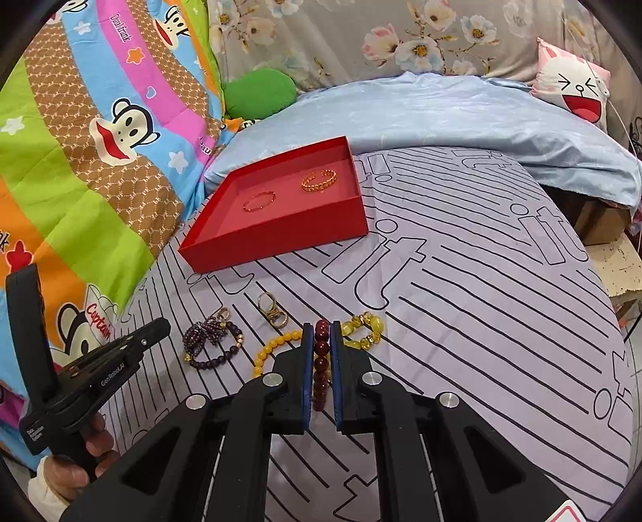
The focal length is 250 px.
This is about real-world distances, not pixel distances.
Work out how far pixel (x=384, y=368) is from pixel (x=407, y=220).
Approximately 172 mm.
Compare the depth of pixel (x=275, y=261) and pixel (x=504, y=283); which is closer to the camera?
Pixel (x=504, y=283).
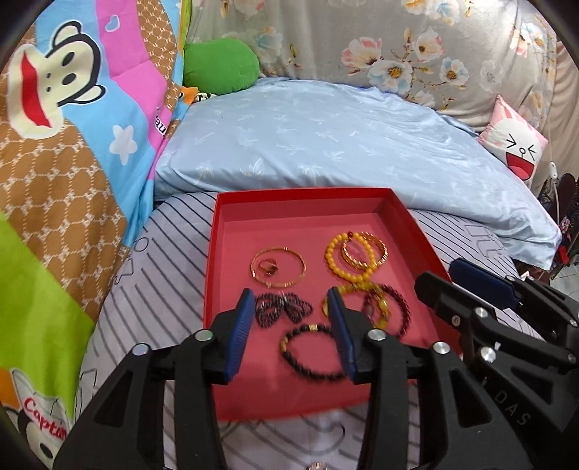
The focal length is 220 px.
Work out how far pixel (x=313, y=385) is from pixel (x=317, y=51).
Approximately 1098 mm.
Compare the depth of pixel (x=364, y=156) and pixel (x=130, y=102); which is closer to the camera?
Pixel (x=130, y=102).
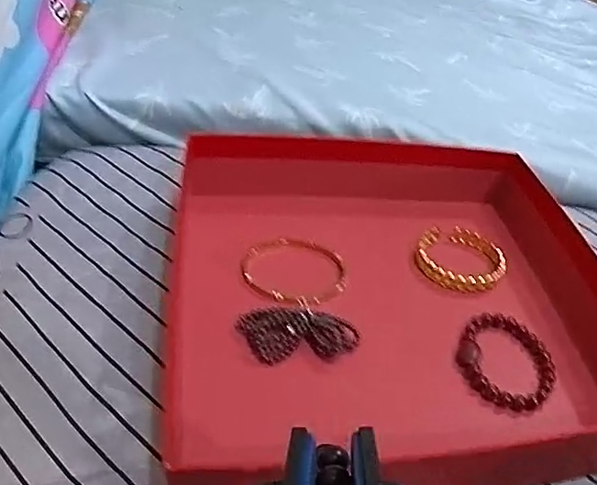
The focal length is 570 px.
Work out how far pixel (x=371, y=327) is from pixel (x=359, y=281).
Approximately 38 mm.
Compare the depth of pixel (x=359, y=281) and pixel (x=153, y=68); which is closer to the camera?
Pixel (x=359, y=281).
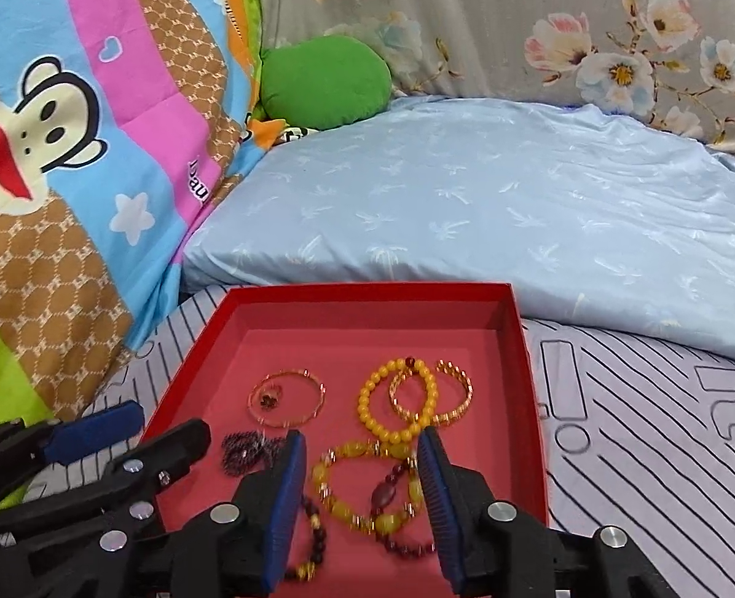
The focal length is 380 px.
Work out how far pixel (x=640, y=451) is from pixel (x=641, y=198).
Approximately 401 mm.
Compare the depth of pixel (x=78, y=257) and pixel (x=641, y=198); which is closer to the camera?
Pixel (x=78, y=257).
